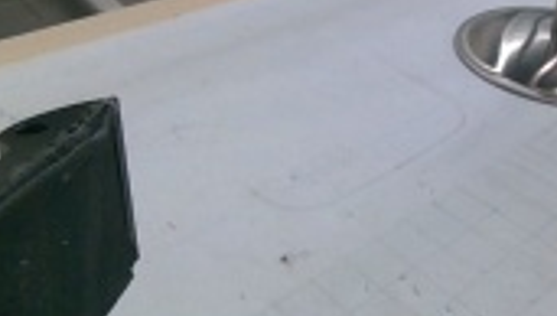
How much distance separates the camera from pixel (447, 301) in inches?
11.8 in
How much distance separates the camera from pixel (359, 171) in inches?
14.8 in
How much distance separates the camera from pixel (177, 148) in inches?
15.7 in
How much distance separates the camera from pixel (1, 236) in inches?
2.6 in
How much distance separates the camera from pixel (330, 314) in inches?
11.7 in
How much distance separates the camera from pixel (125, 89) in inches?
17.7 in
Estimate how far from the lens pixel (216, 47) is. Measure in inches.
19.5 in
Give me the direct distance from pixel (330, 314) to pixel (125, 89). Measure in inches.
8.6 in
